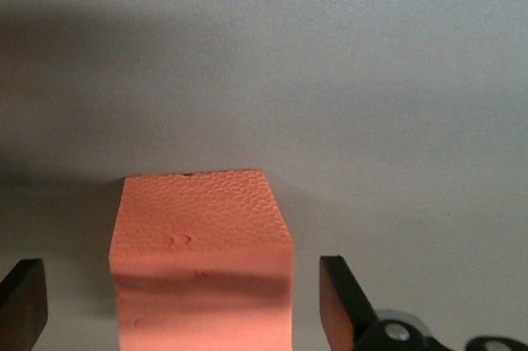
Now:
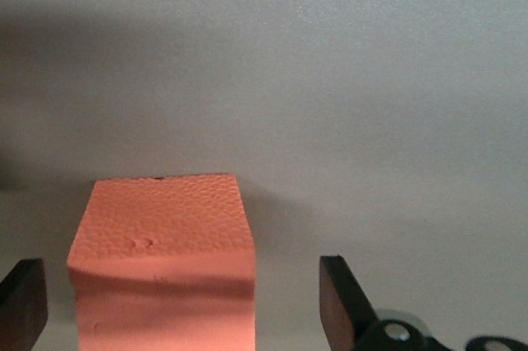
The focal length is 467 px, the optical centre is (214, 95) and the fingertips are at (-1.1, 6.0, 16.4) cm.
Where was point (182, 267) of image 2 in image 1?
[222, 263]
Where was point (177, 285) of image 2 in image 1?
[216, 280]
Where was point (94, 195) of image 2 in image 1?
[125, 192]
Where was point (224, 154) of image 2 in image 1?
[252, 150]
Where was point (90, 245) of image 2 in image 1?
[130, 242]
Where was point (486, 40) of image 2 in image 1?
[511, 35]
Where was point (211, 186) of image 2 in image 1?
[240, 182]
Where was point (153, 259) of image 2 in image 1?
[193, 255]
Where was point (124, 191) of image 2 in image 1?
[155, 188]
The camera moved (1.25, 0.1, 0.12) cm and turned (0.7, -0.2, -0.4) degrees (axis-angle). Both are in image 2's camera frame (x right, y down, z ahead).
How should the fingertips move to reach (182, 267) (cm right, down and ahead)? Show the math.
Match in image 1: (222, 263)
Lens distortion: small
With the camera's turn undone = (222, 263) rotated by (-0.7, 0.2, 0.4) degrees = (222, 270)
Shift in x = 222 - 182 = 40 px
Pixels from centre = 222 - 214 = 8 px
Depth = (focal length * move right - pixels from centre * move ahead) / shift = (467 * 1.25 - 8 * 0.12) / 40 = (583.75 - 0.96) / 40 = 582.79 / 40 = 14.6 cm
Right of the camera = (x - centre x) * depth / focal length = (182 - 214) * 14.6 / 467 = -1.0 cm
Down from the camera = (y - centre y) * depth / focal length = (267 - 95) * 14.6 / 467 = 5.4 cm
From the fingertips = (right, down, depth) - fingertips = (-1.0, 5.4, 14.6) - (-1.1, 6.0, 16.4) = (0.1, -0.6, -1.8) cm
Between the fingers? yes
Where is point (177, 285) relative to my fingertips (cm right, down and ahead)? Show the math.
Match in image 1: (216, 280)
Lens distortion: small
With the camera's turn undone = (216, 280) rotated by (-0.7, 0.2, 0.4) degrees = (216, 287)
Shift in x = 216 - 177 = 39 px
Pixels from centre = 216 - 214 = 2 px
Depth = (focal length * move right - pixels from centre * move ahead) / shift = (467 * 1.25 - 2 * 0.12) / 39 = (583.75 - 0.24) / 39 = 583.51 / 39 = 15.0 cm
Right of the camera = (x - centre x) * depth / focal length = (177 - 214) * 15.0 / 467 = -1.2 cm
Down from the camera = (y - centre y) * depth / focal length = (285 - 95) * 15.0 / 467 = 6.1 cm
From the fingertips = (right, down, depth) - fingertips = (-1.2, 6.1, 15.0) - (-1.1, 6.0, 16.4) = (-0.1, 0.1, -1.4) cm
Between the fingers? yes
